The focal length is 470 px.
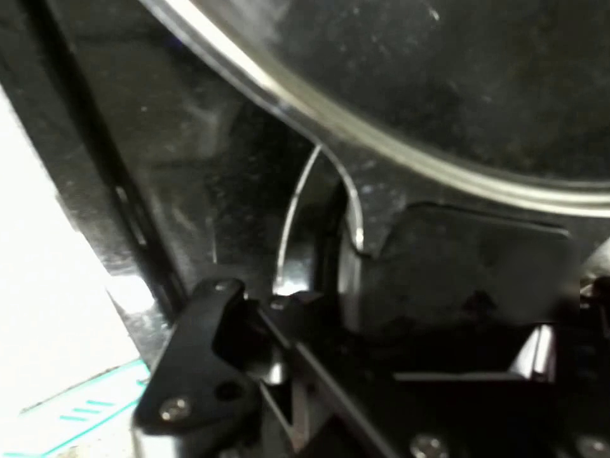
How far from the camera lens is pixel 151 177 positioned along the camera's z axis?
152mm

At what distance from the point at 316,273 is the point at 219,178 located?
4.7 cm

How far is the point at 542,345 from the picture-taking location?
129 millimetres

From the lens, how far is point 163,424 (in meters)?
0.08

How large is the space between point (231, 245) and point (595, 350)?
0.11 meters

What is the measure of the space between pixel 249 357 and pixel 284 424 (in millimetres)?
18

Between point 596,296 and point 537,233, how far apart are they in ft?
0.12

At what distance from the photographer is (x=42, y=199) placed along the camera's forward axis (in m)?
0.20

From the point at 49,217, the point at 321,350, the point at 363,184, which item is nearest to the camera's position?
the point at 321,350

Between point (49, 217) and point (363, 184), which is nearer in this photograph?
point (363, 184)

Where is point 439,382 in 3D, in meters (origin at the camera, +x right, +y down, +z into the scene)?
(0.027, 0.031, 0.094)

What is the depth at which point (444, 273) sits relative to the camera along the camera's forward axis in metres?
0.12

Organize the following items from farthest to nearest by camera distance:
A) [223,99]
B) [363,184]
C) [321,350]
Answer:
[223,99], [363,184], [321,350]

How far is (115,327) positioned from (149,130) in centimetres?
11.4

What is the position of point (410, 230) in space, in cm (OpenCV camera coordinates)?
(2.7, 0.0, 12.0)

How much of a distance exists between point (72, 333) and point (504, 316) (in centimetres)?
18.9

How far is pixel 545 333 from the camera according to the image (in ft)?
0.42

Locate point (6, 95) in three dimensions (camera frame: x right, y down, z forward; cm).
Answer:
(-8.4, -3.8, 13.3)

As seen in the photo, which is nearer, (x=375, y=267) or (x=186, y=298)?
(x=375, y=267)

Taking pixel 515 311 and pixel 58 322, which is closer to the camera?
pixel 515 311

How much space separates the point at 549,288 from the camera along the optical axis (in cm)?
12.5

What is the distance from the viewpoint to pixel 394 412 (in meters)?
0.07

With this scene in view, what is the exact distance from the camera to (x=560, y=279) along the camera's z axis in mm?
123
